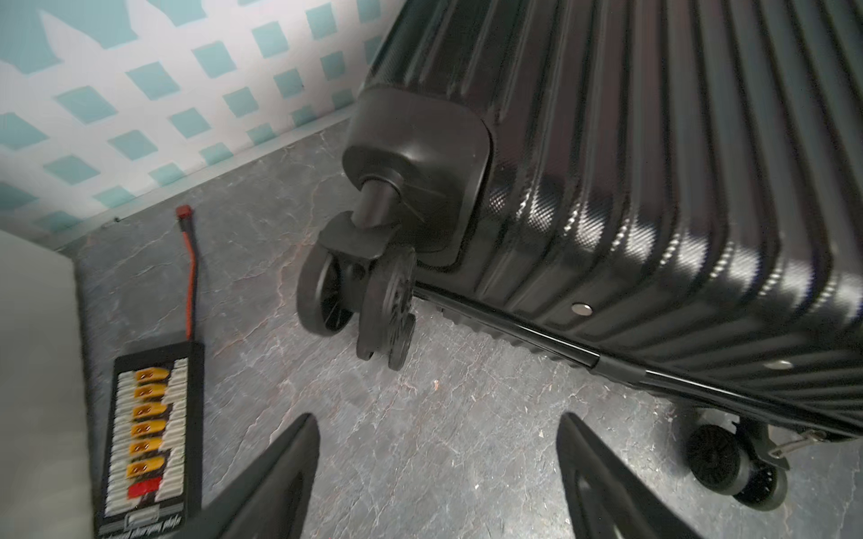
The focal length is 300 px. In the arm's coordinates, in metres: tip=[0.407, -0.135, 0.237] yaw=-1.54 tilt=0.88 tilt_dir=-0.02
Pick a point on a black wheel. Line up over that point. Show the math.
Black wheel: at (325, 317)
Spot straight below the gripper: (421, 413)
Offset right in the picture ≈ -0.048 m
Offset up in the picture ≈ 0.042 m
Picture right, in the arm's axes = (cos(yaw), sin(yaw)) = (cos(-1.54), sin(-1.54)) = (0.031, -1.000)
Picture up, in the arm's axes = (-sin(yaw), cos(yaw)) = (1.000, 0.031)
Move = offset right · picture right + offset up · picture up = -0.048 · (0.031, -1.000) + 0.042 · (1.000, 0.031) = (0.041, 0.049) m
Goal = tip + move = (0.407, -0.135) + (0.041, 0.049) = (0.448, -0.086) m
Length of the move = √(0.041² + 0.049²) = 0.064 m
Already lined up (within 0.02 m)? 0.064 ≥ 0.02, so no
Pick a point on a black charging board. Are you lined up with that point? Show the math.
Black charging board: at (151, 472)
Spot straight below the gripper: (421, 413)
Offset right in the picture ≈ -0.225 m
Offset up in the picture ≈ -0.041 m
Picture right, in the arm's axes = (cos(yaw), sin(yaw)) = (cos(-1.54), sin(-1.54)) = (0.031, -1.000)
Picture up, in the arm's axes = (-sin(yaw), cos(yaw)) = (1.000, 0.031)
Move = offset right · picture right + offset up · picture up = -0.225 · (0.031, -1.000) + (-0.041) · (1.000, 0.031) = (-0.048, 0.224) m
Goal = tip + move = (0.407, -0.135) + (-0.048, 0.224) = (0.359, 0.089) m
Length of the move = √((-0.048)² + 0.224²) = 0.229 m
Lined up (within 0.02 m)? 0.229 ≥ 0.02, so no
